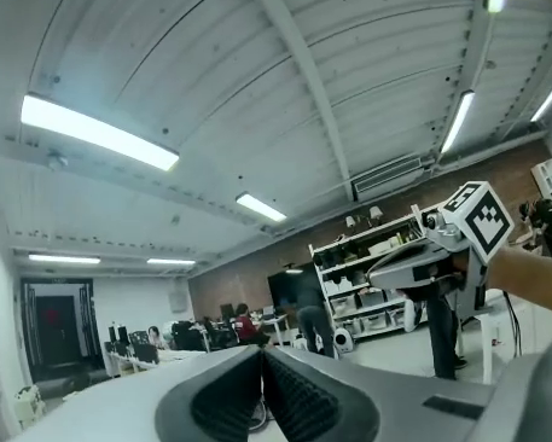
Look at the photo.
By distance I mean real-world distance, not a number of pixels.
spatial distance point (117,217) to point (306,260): 3.73 meters
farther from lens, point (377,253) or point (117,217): point (377,253)
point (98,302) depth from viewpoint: 2.91 meters
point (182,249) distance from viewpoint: 4.25 meters
